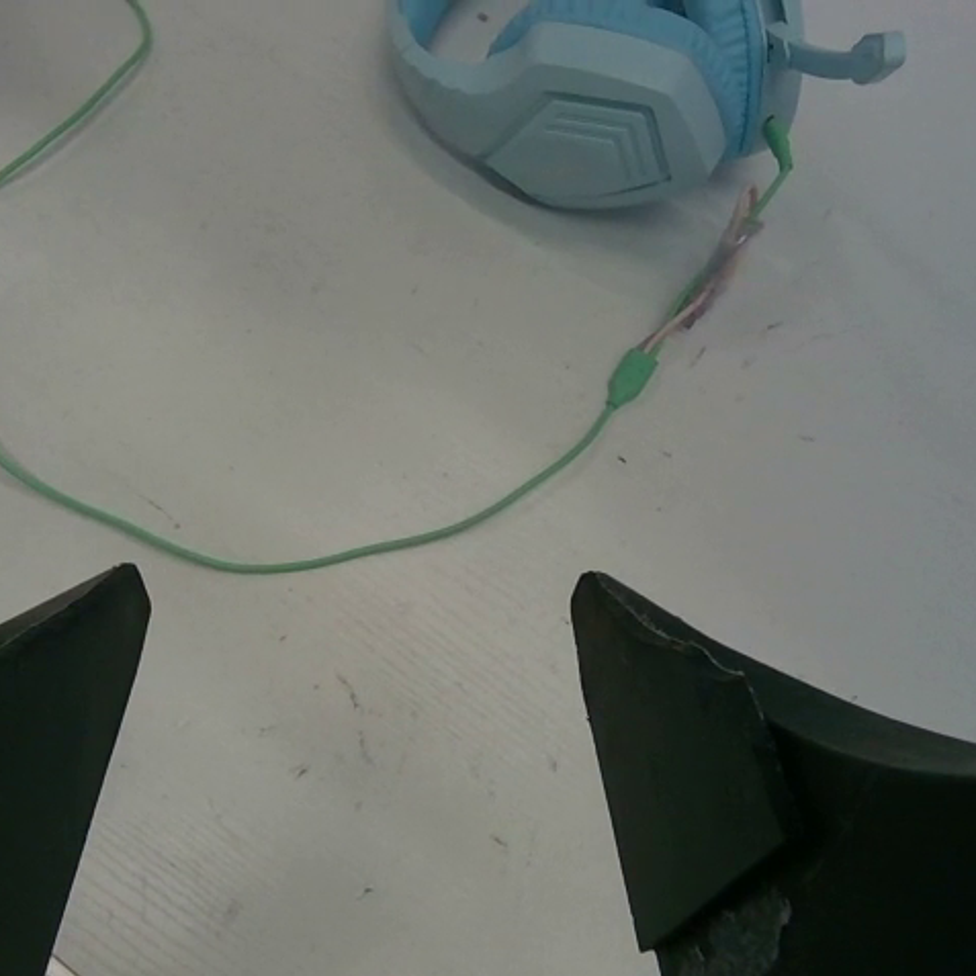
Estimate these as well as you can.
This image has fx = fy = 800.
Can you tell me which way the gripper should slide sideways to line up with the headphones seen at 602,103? right
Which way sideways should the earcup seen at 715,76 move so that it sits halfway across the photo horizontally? left
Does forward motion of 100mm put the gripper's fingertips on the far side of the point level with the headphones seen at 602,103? nope
